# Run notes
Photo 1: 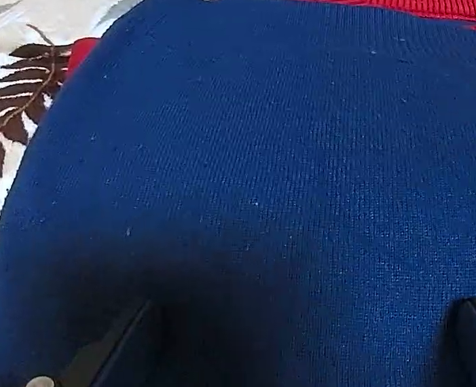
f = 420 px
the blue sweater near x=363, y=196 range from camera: 12 cm
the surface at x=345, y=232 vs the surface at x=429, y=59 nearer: The surface at x=345, y=232
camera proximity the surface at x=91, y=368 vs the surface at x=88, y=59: The surface at x=91, y=368
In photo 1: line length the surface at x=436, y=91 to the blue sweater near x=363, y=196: 6 cm
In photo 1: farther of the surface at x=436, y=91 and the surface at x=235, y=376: The surface at x=436, y=91
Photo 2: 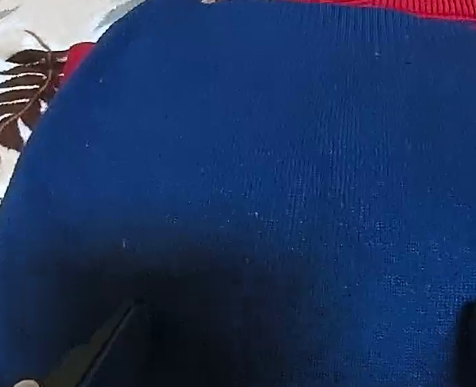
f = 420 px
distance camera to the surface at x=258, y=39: 18 cm
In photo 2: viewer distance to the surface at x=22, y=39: 25 cm
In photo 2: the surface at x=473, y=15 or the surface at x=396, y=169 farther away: The surface at x=473, y=15
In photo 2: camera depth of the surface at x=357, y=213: 12 cm
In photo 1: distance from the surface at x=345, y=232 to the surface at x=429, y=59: 10 cm
